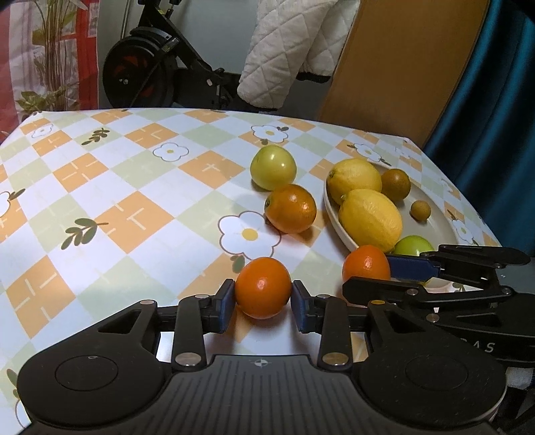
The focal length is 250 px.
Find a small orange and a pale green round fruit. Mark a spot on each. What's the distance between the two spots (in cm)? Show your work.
Small orange: at (262, 289), depth ≈ 14.2 cm
Pale green round fruit: at (274, 168), depth ≈ 23.6 cm
Gap across the image ≈ 9.2 cm
Depth gap = 23.6 − 14.2 = 9.4 cm
Total distance = √(gap across the image² + depth gap²) = √(9.2² + 9.4²) = 13.2 cm
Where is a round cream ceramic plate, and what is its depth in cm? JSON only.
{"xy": [437, 230], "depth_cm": 27.1}
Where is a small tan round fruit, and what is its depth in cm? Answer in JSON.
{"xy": [420, 210], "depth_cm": 27.6}
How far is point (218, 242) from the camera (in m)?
0.205
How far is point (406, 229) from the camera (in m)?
0.267
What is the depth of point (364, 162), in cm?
23.9
